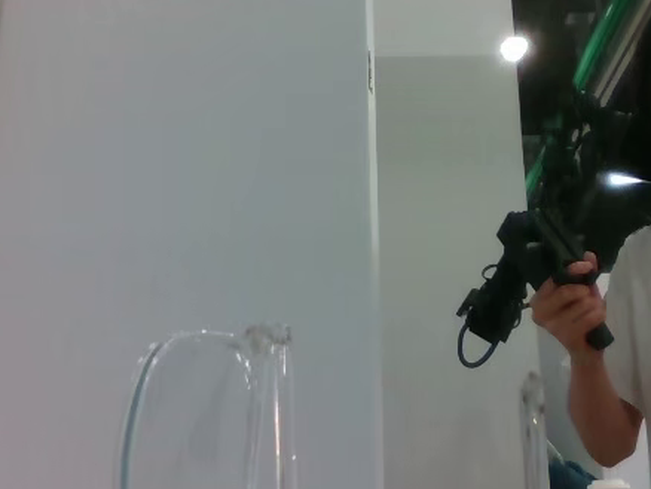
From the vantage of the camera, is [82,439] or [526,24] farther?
[526,24]

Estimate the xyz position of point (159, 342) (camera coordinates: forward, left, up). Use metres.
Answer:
(0.816, 0.146, -0.087)

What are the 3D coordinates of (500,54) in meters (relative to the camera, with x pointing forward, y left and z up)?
(1.861, -0.364, 0.398)

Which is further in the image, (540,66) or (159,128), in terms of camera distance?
(540,66)

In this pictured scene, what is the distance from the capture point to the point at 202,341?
0.814m

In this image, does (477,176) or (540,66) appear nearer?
(477,176)

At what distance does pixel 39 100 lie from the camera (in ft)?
2.832

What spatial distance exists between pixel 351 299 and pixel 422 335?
94.8 centimetres

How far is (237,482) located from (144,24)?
1.429 ft

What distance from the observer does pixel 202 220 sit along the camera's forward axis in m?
0.835

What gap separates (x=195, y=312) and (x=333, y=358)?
13.0cm

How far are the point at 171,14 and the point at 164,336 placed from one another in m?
0.311

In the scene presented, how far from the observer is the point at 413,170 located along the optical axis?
5.955 ft

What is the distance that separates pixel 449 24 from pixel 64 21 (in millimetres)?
1154

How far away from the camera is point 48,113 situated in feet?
2.822

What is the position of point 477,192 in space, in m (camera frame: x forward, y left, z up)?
(1.799, -0.305, 0.104)

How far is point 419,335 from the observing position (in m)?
1.742

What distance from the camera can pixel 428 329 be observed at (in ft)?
5.721

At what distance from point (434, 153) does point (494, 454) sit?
59.4 centimetres

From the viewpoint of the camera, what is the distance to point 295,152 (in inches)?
33.21

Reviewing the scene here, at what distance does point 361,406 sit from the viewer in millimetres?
799

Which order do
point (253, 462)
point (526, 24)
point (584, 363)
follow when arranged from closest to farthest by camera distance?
point (253, 462) < point (584, 363) < point (526, 24)

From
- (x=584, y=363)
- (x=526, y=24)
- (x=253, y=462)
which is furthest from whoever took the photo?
(x=526, y=24)
